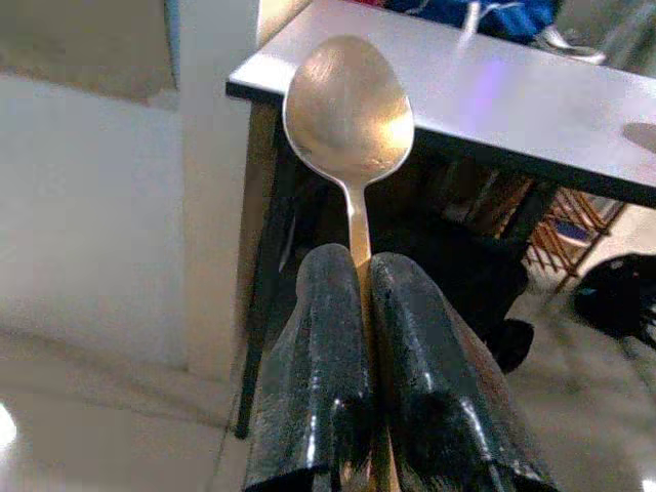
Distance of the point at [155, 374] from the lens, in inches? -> Looks like 35.0 inches.
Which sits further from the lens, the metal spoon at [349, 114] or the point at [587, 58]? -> the point at [587, 58]
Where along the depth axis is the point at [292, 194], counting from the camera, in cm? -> 48.0 centimeters from the camera.
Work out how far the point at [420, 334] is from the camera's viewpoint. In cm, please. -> Its depth is about 6.5 centimeters.
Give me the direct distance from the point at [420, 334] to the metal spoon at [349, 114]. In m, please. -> Roughly 0.088 meters.
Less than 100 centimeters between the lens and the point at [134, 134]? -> Yes.
